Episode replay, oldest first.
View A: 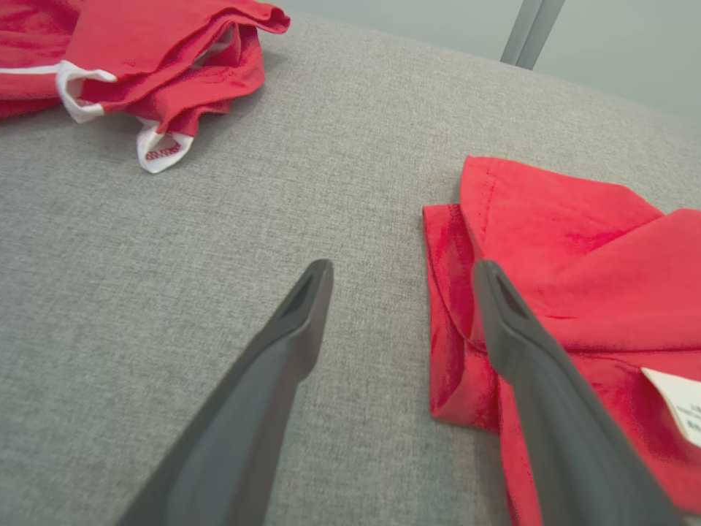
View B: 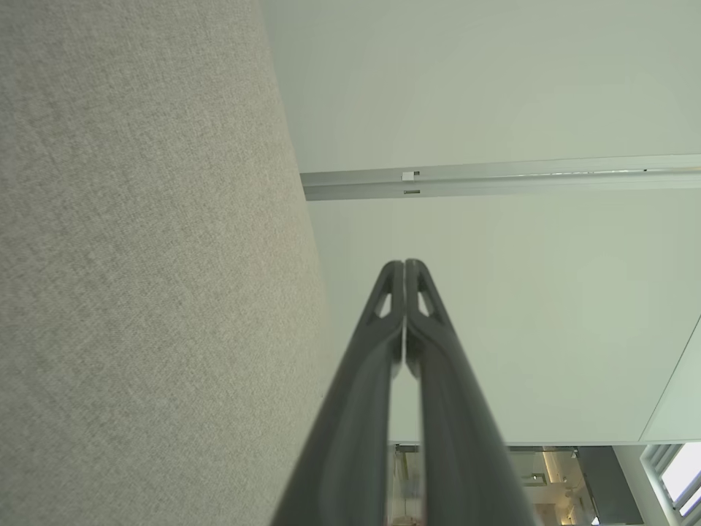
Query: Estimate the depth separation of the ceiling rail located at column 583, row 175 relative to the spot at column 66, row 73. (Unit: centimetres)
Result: 50 centimeters.
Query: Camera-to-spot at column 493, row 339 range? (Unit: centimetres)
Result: 93 centimeters.
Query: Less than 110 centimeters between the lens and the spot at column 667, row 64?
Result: Yes.
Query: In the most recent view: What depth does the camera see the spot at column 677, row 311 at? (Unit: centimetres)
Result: 79 centimeters.
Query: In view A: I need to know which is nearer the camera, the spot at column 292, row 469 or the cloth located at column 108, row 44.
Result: The spot at column 292, row 469.
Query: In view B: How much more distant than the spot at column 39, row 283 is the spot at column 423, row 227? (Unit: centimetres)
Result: 65 centimeters.
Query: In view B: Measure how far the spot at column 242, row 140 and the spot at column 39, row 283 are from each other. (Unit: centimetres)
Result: 18 centimeters.
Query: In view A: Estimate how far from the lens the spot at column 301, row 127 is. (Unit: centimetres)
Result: 21 centimeters.
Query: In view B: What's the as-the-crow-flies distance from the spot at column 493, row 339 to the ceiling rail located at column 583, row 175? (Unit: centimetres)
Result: 48 centimeters.
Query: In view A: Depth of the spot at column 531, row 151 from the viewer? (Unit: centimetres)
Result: 22 centimeters.
